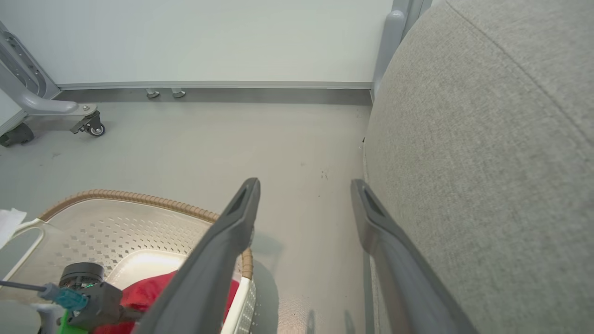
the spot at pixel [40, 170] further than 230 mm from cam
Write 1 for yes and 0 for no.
1
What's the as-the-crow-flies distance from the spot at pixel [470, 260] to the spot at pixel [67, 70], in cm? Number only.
95.1
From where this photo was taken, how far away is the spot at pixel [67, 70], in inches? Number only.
24.3
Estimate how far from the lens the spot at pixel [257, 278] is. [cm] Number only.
36.0
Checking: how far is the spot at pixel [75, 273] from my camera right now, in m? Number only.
0.240
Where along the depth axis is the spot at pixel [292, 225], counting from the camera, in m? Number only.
0.414
